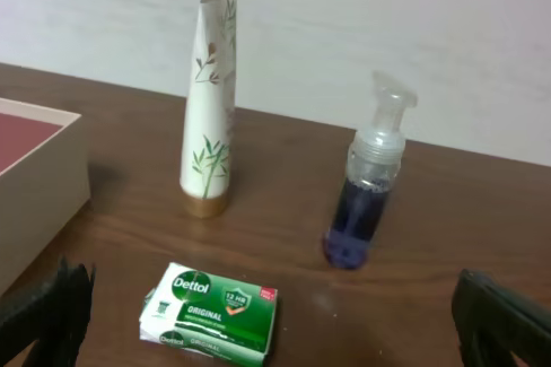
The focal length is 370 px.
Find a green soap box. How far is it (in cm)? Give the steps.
Location: (213, 307)
Endpoints: (144, 298), (274, 331)
Size in pixels = sqrt((274 - 144)^2 + (331 - 298)^2) = 134 px
True size ≈ 9.2 cm
Distance = focal length * true size / size in pixels = 370 * 9.2 / 134 = 25.4 cm
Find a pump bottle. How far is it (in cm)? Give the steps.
Location: (367, 181)
Endpoints: (345, 165), (393, 181)
Size in pixels = sqrt((393 - 345)^2 + (181 - 165)^2) = 51 px
True size ≈ 4.1 cm
Distance = focal length * true size / size in pixels = 370 * 4.1 / 51 = 29.7 cm
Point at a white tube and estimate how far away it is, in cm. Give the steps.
Location: (208, 104)
Endpoints: (186, 100), (234, 103)
Size in pixels = sqrt((234 - 186)^2 + (103 - 100)^2) = 48 px
True size ≈ 4.1 cm
Distance = focal length * true size / size in pixels = 370 * 4.1 / 48 = 31.6 cm
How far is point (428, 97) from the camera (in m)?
0.575
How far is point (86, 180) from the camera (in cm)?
35.4
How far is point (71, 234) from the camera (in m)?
0.323
